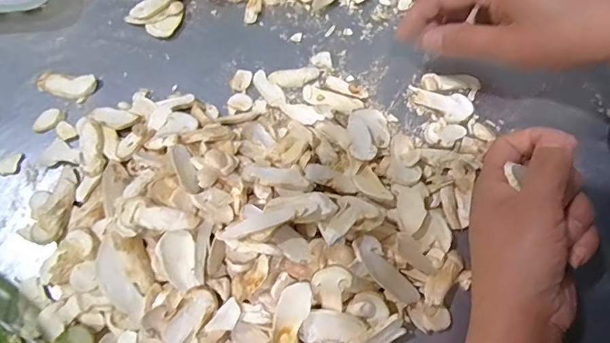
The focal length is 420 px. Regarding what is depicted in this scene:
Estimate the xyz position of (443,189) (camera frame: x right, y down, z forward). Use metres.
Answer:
(0.104, 0.014, 0.320)

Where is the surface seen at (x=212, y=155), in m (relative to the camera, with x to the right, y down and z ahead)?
(-0.065, -0.011, 0.298)

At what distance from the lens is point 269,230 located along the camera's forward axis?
26.6 centimetres

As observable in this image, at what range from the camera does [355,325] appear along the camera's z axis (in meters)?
0.28

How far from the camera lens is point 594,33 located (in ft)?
0.85

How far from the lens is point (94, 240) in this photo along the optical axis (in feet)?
0.97

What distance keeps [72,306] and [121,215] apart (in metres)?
0.08

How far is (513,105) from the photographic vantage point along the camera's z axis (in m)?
0.36

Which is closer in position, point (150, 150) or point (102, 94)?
point (150, 150)

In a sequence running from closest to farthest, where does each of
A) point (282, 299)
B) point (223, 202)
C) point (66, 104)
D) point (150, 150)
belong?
point (282, 299), point (223, 202), point (150, 150), point (66, 104)

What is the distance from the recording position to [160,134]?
32.4cm

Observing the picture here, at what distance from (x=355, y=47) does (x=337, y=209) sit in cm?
17.2

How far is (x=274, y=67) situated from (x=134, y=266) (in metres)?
0.20

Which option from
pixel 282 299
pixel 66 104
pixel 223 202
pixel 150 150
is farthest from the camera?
pixel 66 104

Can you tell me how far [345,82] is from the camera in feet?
1.19

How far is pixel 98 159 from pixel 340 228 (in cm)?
19.7

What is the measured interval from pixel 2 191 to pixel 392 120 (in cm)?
31.8

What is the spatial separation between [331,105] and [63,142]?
0.724ft

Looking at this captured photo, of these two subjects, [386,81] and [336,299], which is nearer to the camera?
[336,299]

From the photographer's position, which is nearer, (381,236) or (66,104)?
(381,236)

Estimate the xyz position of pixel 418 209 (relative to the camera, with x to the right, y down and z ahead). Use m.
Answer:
(0.082, 0.027, 0.306)

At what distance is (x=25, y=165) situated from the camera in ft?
1.12

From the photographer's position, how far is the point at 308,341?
0.28 meters
